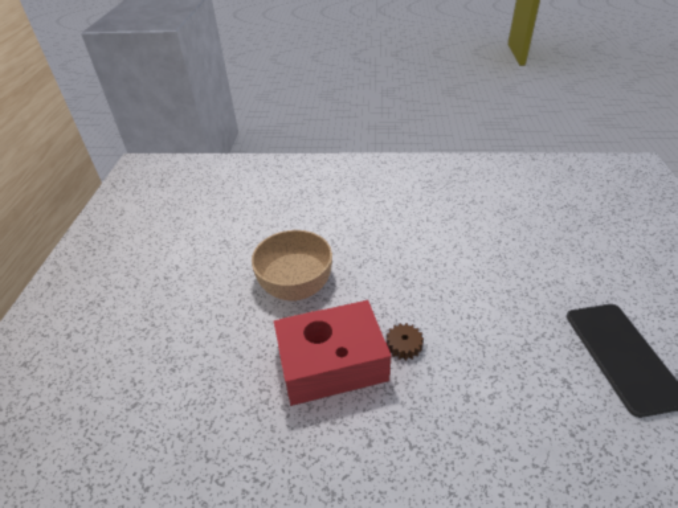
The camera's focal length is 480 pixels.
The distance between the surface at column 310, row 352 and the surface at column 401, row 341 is 11.2 cm.
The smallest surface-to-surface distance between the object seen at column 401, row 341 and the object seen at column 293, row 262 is 10.5 cm.
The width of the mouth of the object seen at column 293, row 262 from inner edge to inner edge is 10.0 cm.
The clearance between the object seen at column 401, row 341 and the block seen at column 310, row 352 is 1.0 cm.
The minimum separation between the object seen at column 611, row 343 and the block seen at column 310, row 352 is 23.1 cm.
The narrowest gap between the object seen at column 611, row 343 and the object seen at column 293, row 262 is 29.5 cm.
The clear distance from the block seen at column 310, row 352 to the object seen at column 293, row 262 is 5.1 cm.
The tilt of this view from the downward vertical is 47 deg.
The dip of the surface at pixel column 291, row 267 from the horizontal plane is 0 deg.
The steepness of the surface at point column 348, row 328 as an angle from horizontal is 0 deg.
